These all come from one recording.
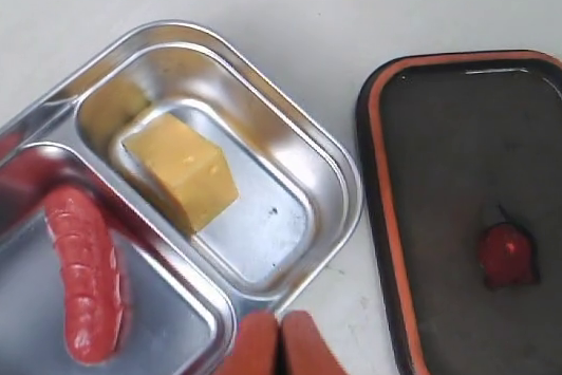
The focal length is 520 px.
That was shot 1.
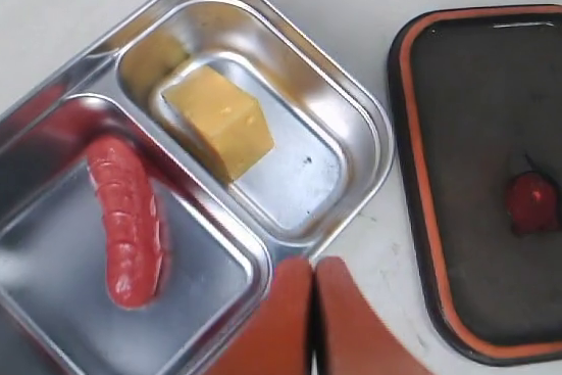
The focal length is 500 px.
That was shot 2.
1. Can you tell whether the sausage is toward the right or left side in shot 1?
left
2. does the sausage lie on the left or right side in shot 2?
left
